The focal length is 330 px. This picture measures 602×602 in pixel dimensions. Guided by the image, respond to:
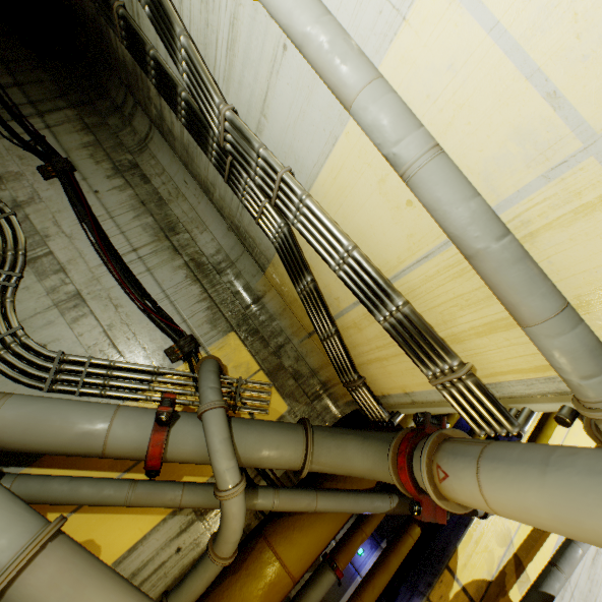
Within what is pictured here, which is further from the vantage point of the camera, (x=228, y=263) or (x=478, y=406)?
(x=228, y=263)

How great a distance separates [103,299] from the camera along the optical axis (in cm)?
418

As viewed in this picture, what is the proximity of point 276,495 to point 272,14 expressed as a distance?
4.28 meters

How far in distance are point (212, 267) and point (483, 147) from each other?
386 centimetres

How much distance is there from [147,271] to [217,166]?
1.77 m

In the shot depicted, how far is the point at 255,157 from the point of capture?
295 centimetres

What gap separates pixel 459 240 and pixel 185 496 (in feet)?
11.8

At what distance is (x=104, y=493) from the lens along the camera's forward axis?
327 centimetres

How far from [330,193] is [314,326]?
1744 millimetres

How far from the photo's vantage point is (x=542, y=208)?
156cm

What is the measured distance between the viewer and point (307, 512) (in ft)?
12.9

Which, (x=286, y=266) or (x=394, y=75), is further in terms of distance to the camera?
(x=286, y=266)

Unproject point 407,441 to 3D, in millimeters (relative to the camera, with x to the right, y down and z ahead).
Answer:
(1003, 1322, 3069)

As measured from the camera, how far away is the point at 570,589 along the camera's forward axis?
4.93 m

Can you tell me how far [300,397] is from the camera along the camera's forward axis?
457cm

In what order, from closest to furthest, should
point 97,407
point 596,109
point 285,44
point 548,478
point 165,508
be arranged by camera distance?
1. point 596,109
2. point 548,478
3. point 285,44
4. point 97,407
5. point 165,508

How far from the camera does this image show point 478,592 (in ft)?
14.7

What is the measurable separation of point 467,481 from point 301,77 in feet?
10.3

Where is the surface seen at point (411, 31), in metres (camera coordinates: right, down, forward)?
(0.55, -1.35, 1.59)

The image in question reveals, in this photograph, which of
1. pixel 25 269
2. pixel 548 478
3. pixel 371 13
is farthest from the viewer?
pixel 25 269

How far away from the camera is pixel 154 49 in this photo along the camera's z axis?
3.49 metres

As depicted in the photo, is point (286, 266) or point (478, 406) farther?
point (286, 266)

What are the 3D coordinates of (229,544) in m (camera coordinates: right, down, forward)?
(-0.70, 2.39, 3.28)
